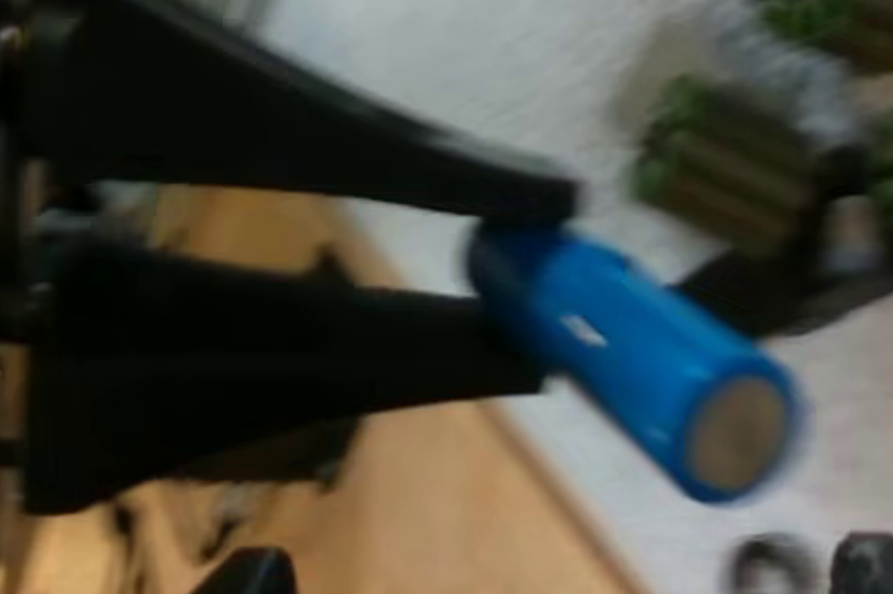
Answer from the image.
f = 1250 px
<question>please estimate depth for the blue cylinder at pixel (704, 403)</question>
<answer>around 14 centimeters</answer>
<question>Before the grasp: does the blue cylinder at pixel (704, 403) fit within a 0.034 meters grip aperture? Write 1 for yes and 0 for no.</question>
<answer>1</answer>
